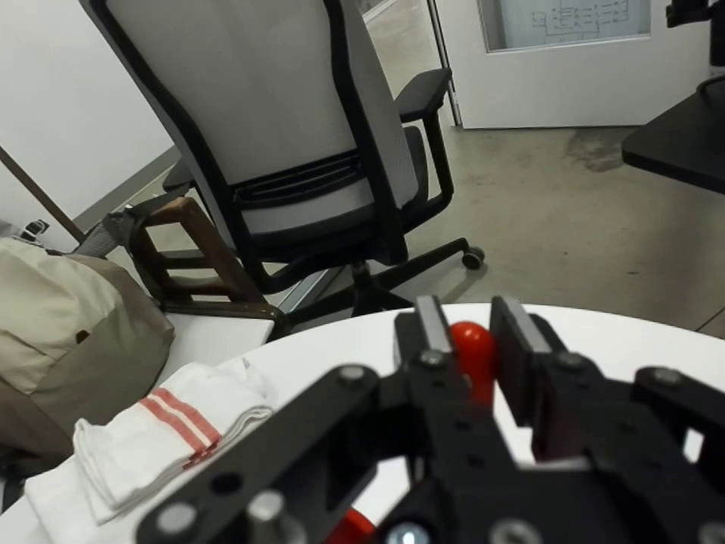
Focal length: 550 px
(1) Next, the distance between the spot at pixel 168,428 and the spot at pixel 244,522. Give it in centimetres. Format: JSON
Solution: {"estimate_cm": 44.0}
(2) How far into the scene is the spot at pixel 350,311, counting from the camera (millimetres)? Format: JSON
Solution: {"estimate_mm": 1822}
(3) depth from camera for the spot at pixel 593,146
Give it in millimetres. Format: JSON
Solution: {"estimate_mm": 2118}
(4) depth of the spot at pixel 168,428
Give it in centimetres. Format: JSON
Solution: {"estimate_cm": 48.2}
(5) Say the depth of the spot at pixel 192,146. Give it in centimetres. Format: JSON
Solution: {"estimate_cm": 110.0}
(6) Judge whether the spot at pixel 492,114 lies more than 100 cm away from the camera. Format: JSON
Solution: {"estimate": true}
